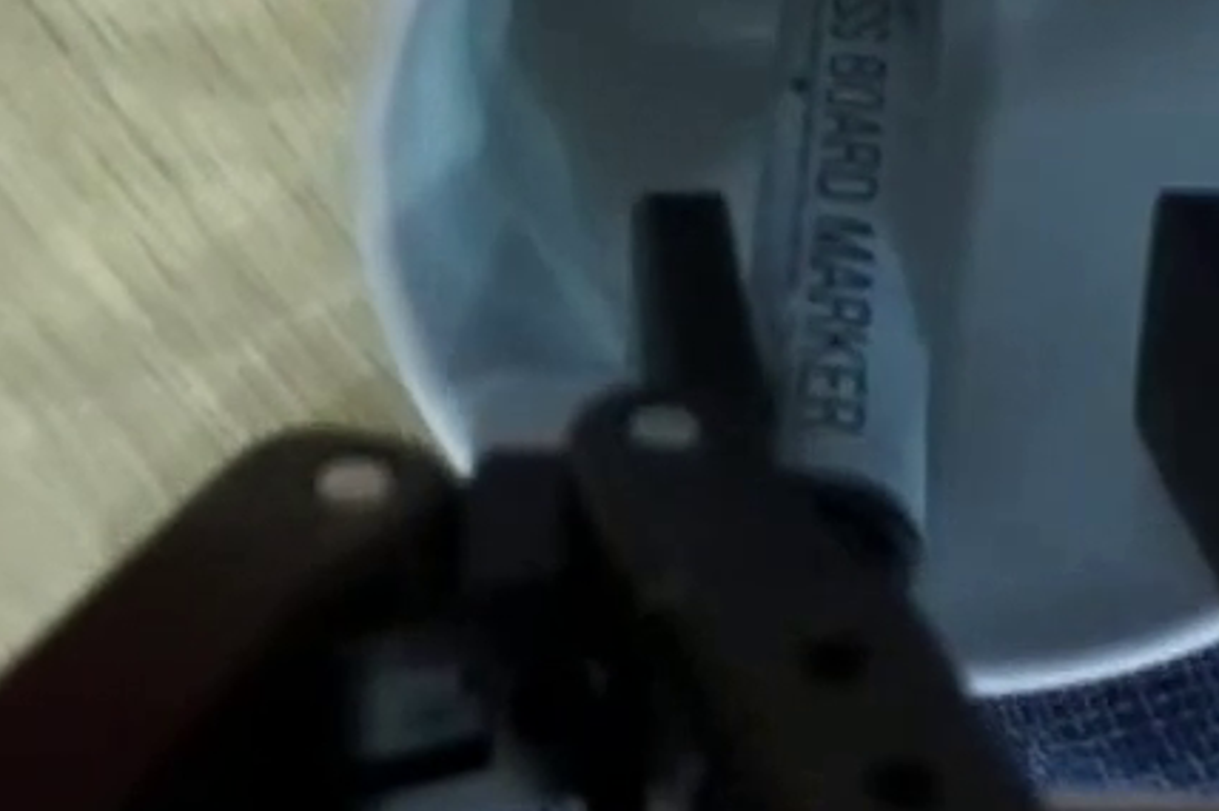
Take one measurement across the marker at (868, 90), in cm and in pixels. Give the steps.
Actual span ≈ 1.3 cm
Edges: (784, 87), (931, 93)
Span in the image = sqrt((931 - 784)^2 + (93 - 87)^2) = 147 px
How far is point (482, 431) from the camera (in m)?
0.153
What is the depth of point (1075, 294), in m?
0.206
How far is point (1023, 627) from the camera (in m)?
0.168
